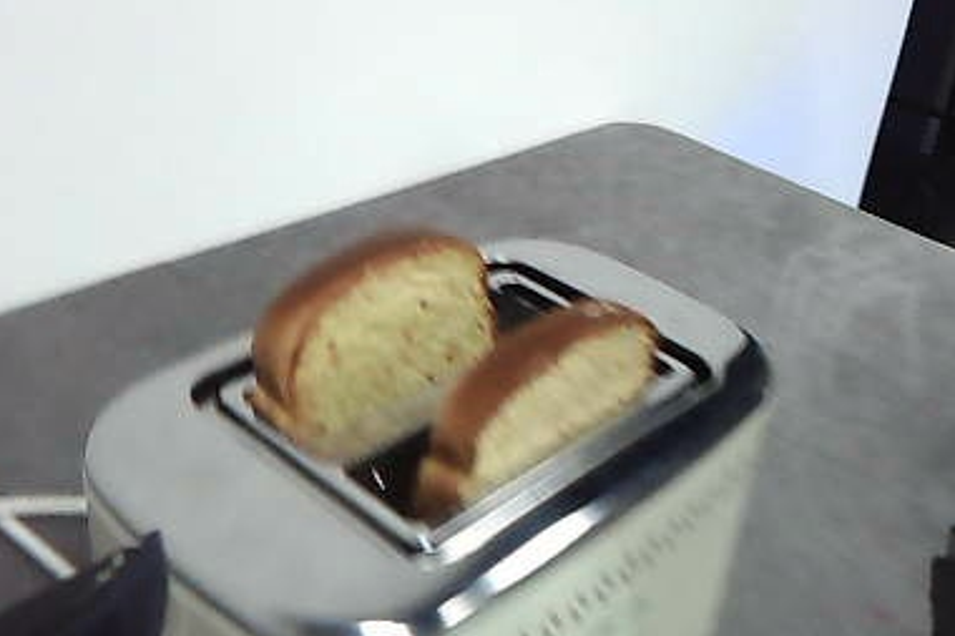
- Which side of the bread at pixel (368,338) are the jaws on in the picture, left or right?
- Right.
- Seen in this image, does the brown crust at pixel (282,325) lie right or left of the gripper?
- Left.
- Would a 50 cm advance of the gripper push its fingertips past the spot where they're even with the brown crust?
- Yes.
